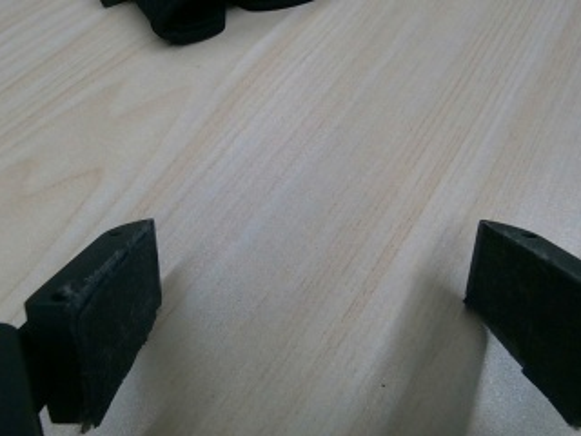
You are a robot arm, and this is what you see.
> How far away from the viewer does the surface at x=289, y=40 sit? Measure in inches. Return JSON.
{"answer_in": 6.0}
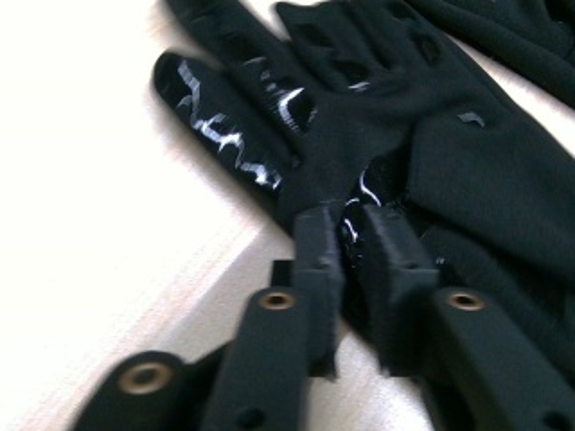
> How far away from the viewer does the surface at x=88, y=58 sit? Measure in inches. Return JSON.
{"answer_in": 5.3}
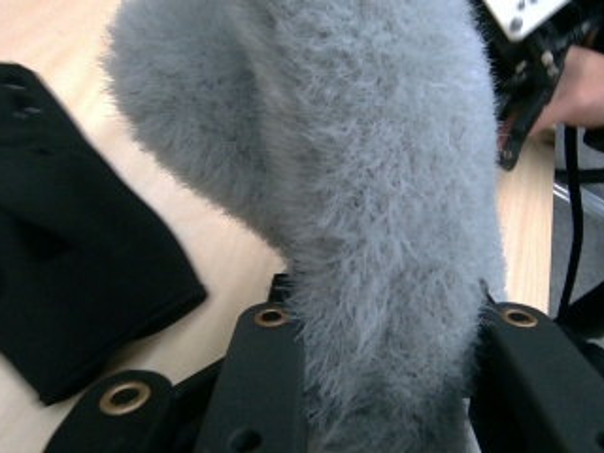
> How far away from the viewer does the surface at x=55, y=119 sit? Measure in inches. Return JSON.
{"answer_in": 9.6}
